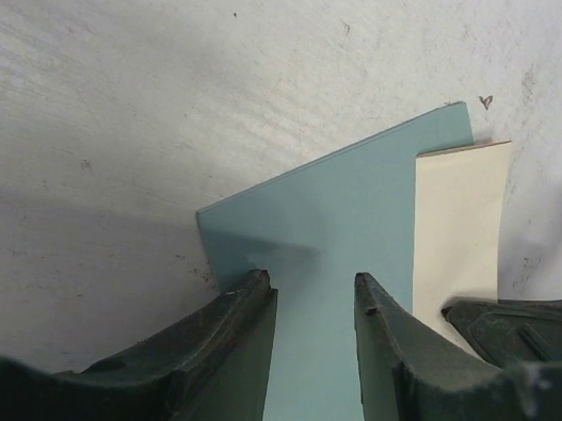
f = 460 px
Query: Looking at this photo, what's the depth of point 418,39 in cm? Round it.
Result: 17 centimetres.
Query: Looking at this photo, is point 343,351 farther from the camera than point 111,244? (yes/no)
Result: Yes.
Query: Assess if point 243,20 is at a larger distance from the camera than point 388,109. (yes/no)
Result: No.
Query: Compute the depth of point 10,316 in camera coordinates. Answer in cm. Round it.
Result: 11 centimetres.
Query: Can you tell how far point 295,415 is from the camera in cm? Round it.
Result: 19 centimetres.
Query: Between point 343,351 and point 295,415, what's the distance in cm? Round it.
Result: 3 centimetres.
